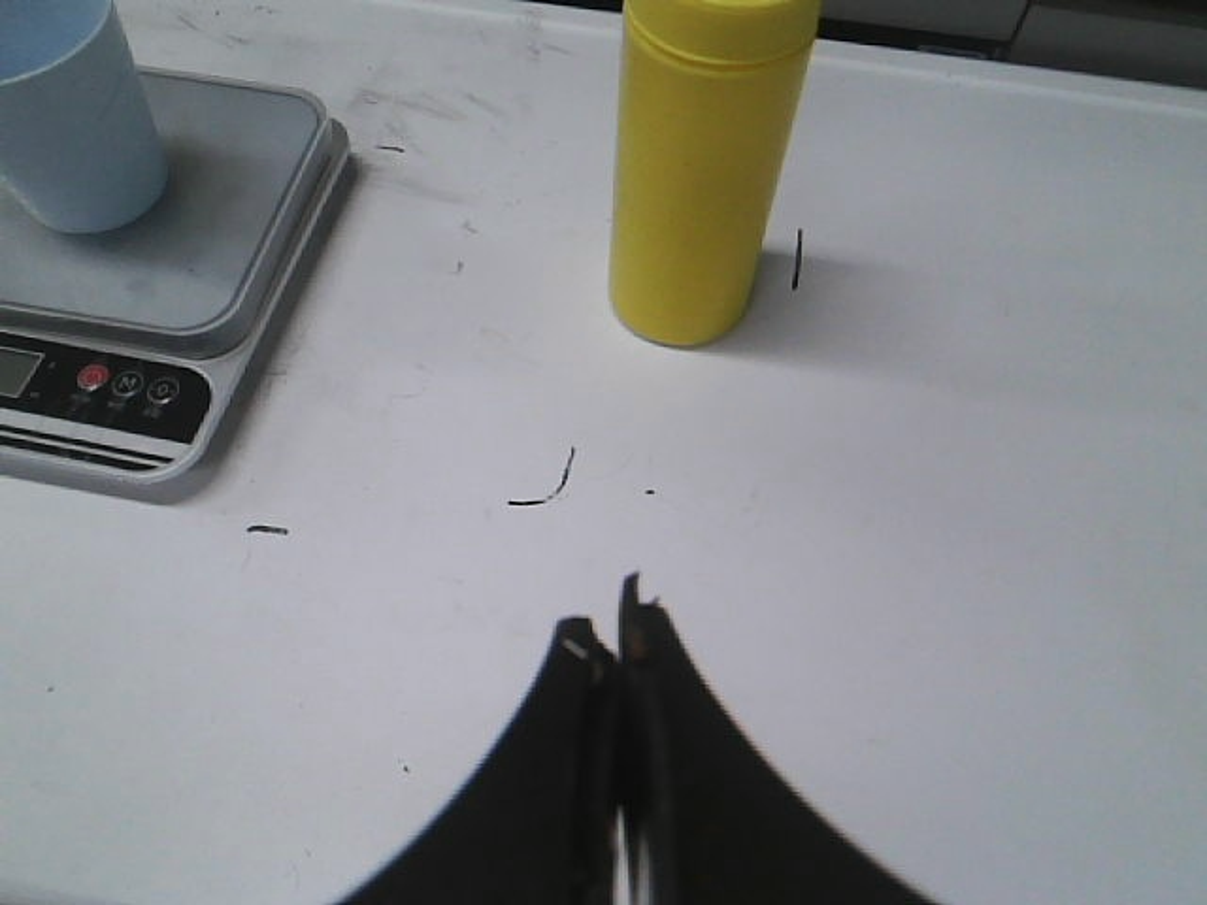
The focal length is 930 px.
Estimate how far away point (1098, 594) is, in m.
0.356
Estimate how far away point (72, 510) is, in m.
0.362
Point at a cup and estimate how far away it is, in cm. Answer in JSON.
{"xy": [82, 149], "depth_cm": 34.2}
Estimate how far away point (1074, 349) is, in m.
0.420
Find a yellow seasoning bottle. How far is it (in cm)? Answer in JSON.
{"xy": [710, 66], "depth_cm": 28.8}
